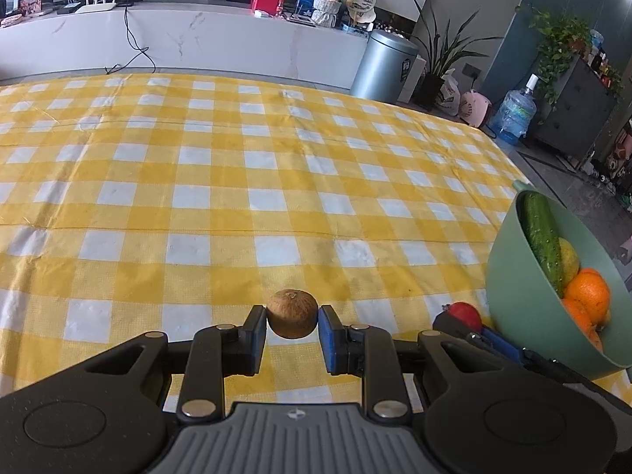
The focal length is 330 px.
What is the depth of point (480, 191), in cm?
39.5
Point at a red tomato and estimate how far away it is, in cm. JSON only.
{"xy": [460, 310], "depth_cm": 21.6}
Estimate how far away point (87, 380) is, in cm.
6.1
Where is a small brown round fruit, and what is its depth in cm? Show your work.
Pixel: (293, 310)
Edge pixels: (292, 289), (292, 338)
Span in pixels = 338 - 289 = 49 px
Real span ~ 2.2 cm
Depth = focal length * real span / span in pixels = 330 * 2.2 / 49 = 14.8 cm
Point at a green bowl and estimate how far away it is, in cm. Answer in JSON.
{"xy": [526, 310], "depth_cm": 18.7}
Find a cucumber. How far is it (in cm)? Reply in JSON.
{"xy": [538, 221], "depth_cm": 23.2}
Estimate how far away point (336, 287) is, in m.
0.228
